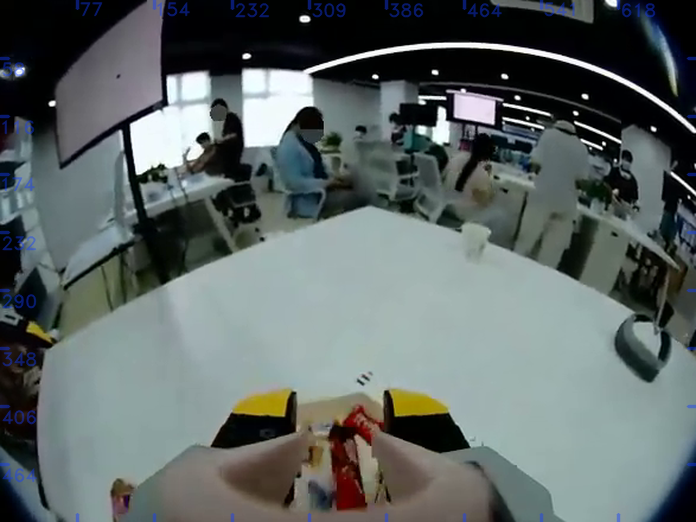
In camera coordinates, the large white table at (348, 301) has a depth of 0.443 meters.
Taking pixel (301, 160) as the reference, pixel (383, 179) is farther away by 0.640 meters.
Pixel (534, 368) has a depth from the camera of 0.279 meters.
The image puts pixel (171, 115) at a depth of 2.869 meters.
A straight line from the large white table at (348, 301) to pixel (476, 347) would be 0.231 meters long.
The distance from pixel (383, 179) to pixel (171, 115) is 3.709 meters.
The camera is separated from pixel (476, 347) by 0.332 meters.
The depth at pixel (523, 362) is 0.294 meters.
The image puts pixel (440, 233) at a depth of 0.726 meters.
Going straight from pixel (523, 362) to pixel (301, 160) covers 1.607 meters.
